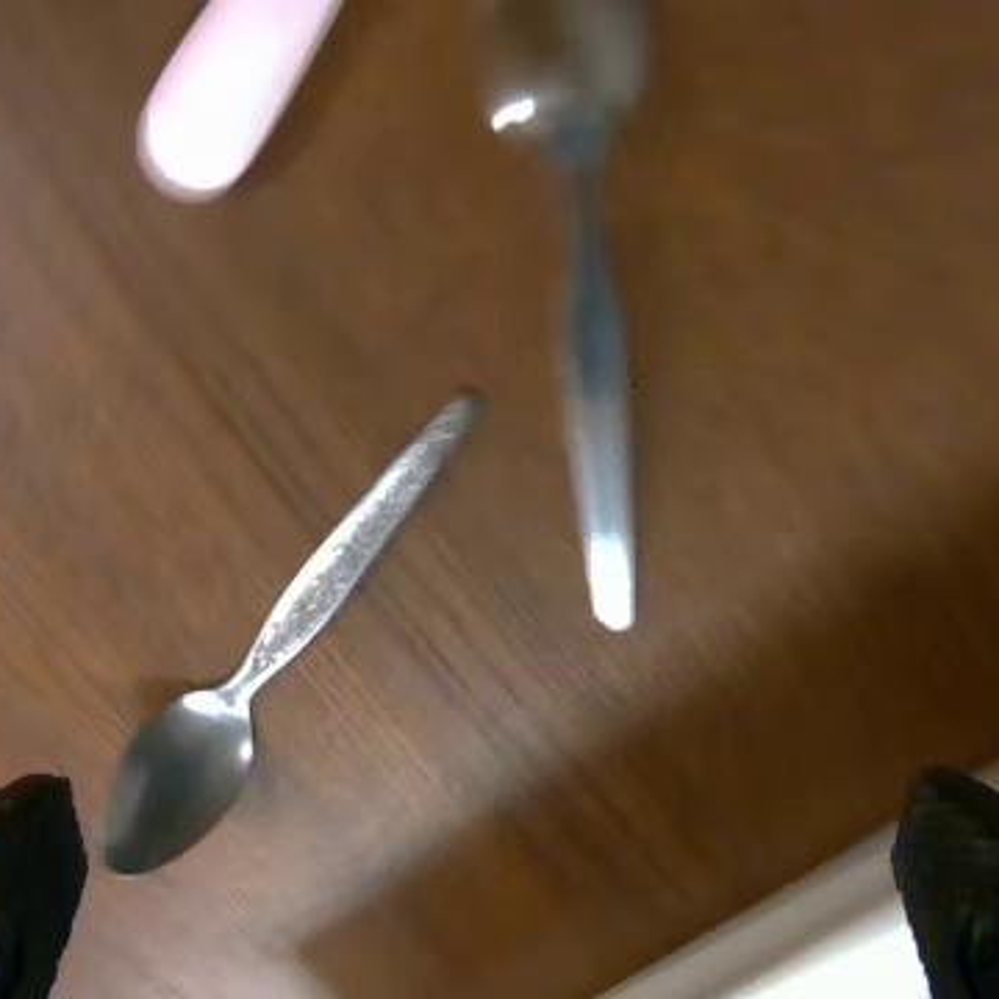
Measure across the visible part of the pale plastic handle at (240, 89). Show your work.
Actual span ≈ 2.2 cm
Edge pixels: (175, 52), (281, 113)
Span in pixels = √((281 - 175)² + (113 - 52)²) = 122 px
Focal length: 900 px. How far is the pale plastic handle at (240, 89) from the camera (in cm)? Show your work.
Depth = focal length × actual span / span in pixels = 900 × 2.2 / 122 = 16.2 cm
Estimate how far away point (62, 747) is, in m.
0.217
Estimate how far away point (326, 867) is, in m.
0.225
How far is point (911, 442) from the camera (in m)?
0.192
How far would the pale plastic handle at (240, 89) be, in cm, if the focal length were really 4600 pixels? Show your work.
Depth = focal length × actual span / span in pixels = 4600 × 2.2 / 122 = 83.0 cm
